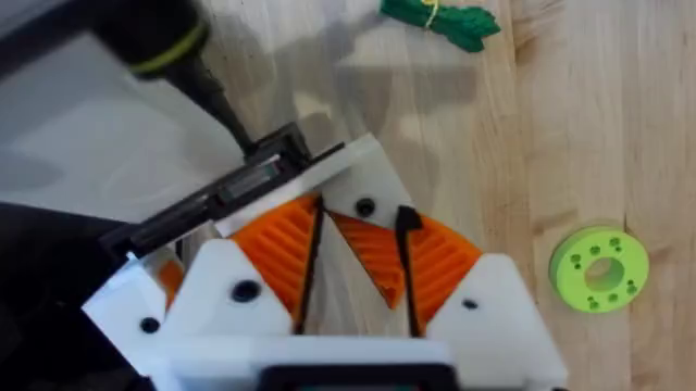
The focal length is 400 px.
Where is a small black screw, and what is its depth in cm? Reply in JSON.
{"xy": [247, 288], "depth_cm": 14.2}
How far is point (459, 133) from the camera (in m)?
0.367
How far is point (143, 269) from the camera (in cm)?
20.5
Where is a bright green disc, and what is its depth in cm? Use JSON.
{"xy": [598, 270], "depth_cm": 40.2}
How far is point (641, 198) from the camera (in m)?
0.383
